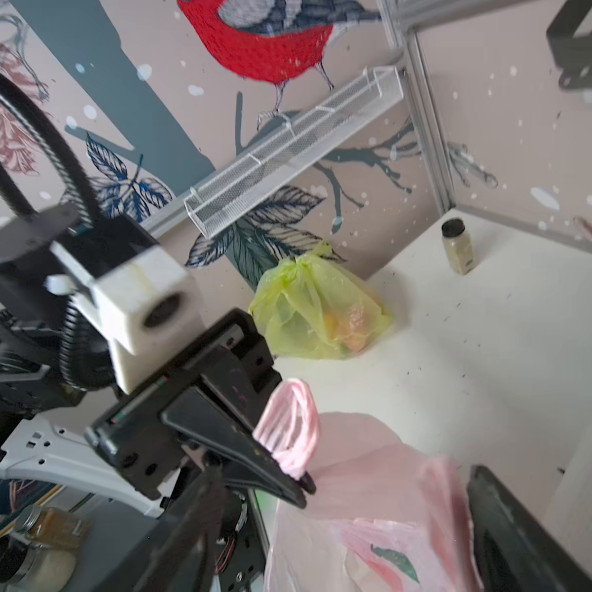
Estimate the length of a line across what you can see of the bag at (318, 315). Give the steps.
Physical span ≈ 21.7 cm
Edges: (280, 262), (347, 356)
Span in the image = √((347 - 280)² + (356 - 262)²) = 115 px
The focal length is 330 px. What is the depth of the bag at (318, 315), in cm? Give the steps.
Depth = focal length · physical span / span in the image = 330 · 21.7 / 115 = 62.3 cm
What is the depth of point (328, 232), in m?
0.799
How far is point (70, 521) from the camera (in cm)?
65.9
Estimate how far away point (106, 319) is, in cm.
13.3
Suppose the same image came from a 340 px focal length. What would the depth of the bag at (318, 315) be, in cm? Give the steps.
Depth = focal length · physical span / span in the image = 340 · 21.7 / 115 = 64.2 cm
